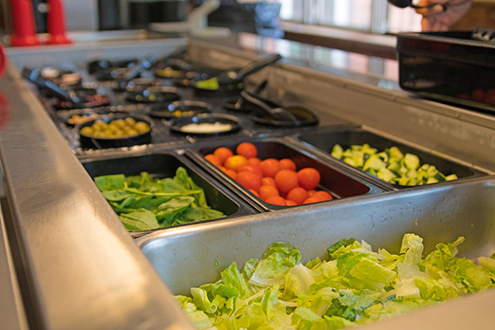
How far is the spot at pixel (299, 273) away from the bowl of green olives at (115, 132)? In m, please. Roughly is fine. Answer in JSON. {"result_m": 0.49}
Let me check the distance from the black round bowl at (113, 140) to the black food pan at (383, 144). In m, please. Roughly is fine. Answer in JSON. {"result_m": 0.42}
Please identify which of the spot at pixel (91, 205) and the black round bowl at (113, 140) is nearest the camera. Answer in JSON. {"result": "spot at pixel (91, 205)"}
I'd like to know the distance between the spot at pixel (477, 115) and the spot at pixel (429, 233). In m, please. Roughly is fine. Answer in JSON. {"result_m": 0.19}
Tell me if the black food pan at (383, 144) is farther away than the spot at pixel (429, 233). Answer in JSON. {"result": true}
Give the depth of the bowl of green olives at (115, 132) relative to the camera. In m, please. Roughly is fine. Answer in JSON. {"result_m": 1.21}
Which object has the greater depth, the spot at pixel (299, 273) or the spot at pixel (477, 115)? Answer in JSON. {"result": "spot at pixel (477, 115)"}
